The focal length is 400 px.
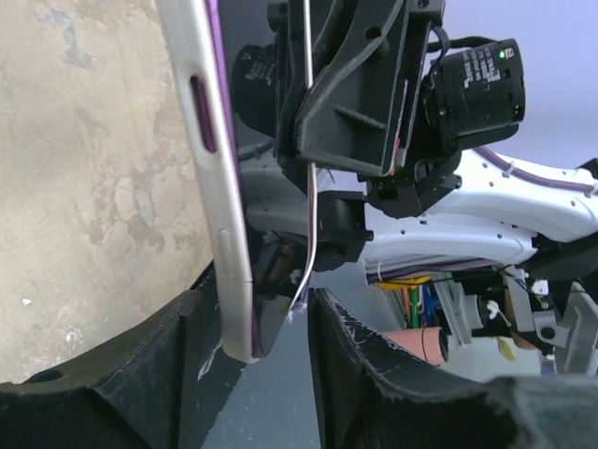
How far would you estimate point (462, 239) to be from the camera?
458 mm

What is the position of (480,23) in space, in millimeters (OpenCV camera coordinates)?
(255, -282, 578)

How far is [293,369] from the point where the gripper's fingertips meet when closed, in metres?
0.434

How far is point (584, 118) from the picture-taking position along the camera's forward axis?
60.9 cm

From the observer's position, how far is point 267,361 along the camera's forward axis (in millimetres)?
502

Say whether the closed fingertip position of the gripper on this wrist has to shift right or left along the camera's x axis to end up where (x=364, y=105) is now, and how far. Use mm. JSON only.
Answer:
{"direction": "right", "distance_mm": 47}

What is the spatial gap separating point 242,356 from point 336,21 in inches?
6.33

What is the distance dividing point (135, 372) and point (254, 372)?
1.406 feet

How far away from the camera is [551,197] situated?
15.11 inches

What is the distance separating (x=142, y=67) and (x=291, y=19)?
1.171ft

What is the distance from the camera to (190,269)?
0.431 metres

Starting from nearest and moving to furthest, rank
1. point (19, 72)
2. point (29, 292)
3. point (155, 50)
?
point (29, 292)
point (19, 72)
point (155, 50)

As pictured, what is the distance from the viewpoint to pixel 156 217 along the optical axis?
406mm

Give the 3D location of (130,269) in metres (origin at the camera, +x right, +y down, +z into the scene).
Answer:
(-0.158, 0.042, 0.366)

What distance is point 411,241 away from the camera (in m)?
0.459

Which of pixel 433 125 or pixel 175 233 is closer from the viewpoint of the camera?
pixel 433 125

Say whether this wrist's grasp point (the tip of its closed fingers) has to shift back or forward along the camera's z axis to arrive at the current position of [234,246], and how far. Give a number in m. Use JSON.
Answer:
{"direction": "back", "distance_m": 0.032}

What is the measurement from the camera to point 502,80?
267 millimetres

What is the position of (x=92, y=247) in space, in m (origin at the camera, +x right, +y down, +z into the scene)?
(-0.179, 0.020, 0.338)

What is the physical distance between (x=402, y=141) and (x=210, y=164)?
5.56 inches

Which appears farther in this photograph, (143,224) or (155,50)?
(155,50)

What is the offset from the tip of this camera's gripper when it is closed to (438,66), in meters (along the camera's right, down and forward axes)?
(0.111, -0.134, 0.132)

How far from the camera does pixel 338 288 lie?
28.25 inches

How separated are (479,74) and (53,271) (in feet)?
1.124

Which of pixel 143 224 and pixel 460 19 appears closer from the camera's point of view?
pixel 143 224

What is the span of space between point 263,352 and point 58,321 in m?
0.233

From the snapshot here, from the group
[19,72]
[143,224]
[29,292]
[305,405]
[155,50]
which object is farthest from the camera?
[305,405]
